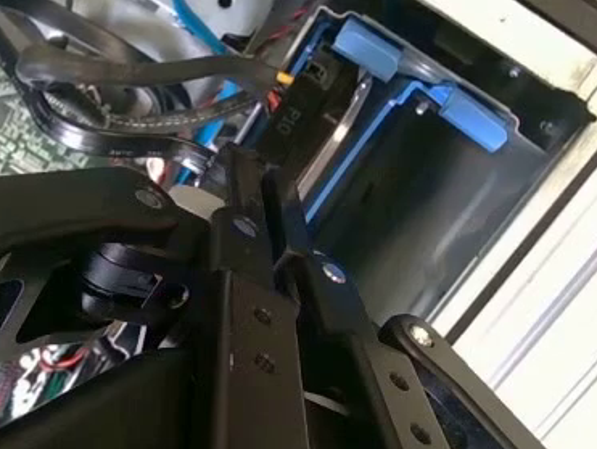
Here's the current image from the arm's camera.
Range to the spot at pixel (430, 144)? Answer: 26.7 centimeters.
Can you measure the disk at (330, 137) to the spot at pixel (430, 144)? Answer: 10.5 centimeters.
I'm trying to tell which is farther from the camera, the disk at (330, 137) or the spot at pixel (292, 317). Answer: The disk at (330, 137).
is the spot at pixel (435, 306) further away than 10 centimeters from cam Answer: Yes.
20 centimeters: is the spot at pixel (44, 160) farther than that from the camera? Answer: Yes.
